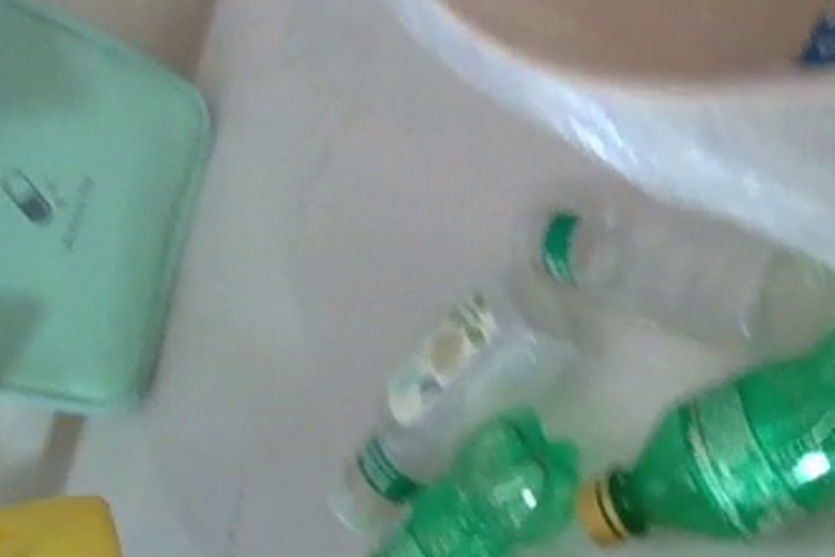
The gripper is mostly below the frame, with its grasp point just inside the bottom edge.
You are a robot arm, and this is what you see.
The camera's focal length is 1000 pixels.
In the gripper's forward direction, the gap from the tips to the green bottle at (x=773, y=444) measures 9.0 in.
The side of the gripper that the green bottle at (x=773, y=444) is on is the right.
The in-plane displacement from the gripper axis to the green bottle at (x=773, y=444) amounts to 3.9 in to the right and 7.3 in down.
